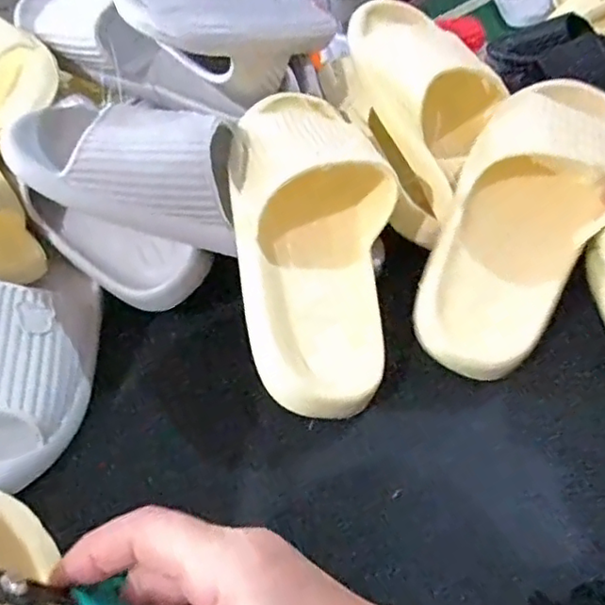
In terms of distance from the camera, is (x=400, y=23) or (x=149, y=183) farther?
(x=400, y=23)

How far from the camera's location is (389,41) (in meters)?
0.50

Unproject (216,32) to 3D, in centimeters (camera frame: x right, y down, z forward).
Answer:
(-5.9, -18.4, 42.4)

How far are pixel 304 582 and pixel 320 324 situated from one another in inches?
7.84

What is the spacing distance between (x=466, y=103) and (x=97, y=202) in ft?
0.90

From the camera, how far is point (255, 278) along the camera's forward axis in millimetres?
392

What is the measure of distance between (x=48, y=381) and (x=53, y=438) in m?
0.04

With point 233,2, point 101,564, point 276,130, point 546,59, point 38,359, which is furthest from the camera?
point 546,59

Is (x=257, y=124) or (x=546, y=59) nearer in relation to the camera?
(x=257, y=124)

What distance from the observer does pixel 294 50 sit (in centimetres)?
52.8

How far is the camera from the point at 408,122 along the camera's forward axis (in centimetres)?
46.4

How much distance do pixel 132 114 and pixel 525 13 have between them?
1.07m

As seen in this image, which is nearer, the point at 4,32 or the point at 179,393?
the point at 179,393

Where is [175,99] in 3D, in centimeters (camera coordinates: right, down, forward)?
(-11.0, -17.6, 53.8)

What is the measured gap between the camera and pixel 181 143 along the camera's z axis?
385mm

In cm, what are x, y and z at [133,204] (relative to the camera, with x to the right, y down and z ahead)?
(-11.1, -6.4, 40.7)

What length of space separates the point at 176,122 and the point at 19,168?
0.10 m

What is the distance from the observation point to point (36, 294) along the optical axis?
0.40 meters

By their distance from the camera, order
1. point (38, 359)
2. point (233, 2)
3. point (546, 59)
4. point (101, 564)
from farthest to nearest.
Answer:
1. point (546, 59)
2. point (233, 2)
3. point (38, 359)
4. point (101, 564)

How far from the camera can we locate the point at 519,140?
0.44m

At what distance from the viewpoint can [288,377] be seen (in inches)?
14.46

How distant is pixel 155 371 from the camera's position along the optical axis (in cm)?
42.8

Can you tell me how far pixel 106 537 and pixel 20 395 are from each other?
7.10 inches
